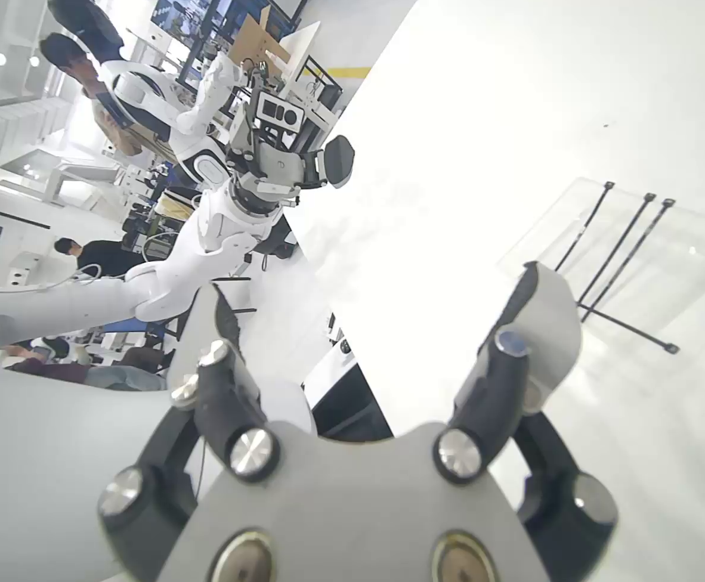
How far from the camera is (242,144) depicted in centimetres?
28.4

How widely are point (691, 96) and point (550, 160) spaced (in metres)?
0.10

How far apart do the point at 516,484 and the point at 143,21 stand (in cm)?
576.7

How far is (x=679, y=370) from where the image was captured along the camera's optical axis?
15.8 cm

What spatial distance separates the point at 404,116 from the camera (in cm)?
45.3

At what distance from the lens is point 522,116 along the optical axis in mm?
280

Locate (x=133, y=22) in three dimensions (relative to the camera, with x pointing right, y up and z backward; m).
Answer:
(-2.899, 3.606, -3.471)

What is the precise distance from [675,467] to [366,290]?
0.33 meters

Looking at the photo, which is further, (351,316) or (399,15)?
(399,15)

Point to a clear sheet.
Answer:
(686, 267)

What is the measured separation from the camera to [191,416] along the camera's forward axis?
0.09m

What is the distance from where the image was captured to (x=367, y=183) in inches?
19.21

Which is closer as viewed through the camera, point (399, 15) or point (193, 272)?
point (193, 272)

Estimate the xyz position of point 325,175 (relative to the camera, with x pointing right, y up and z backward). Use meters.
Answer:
(-0.034, 0.152, -0.337)

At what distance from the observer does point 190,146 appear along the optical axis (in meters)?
1.29

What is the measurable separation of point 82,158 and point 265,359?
432.9 centimetres

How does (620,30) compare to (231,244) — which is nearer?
(620,30)

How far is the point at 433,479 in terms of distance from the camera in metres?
0.06
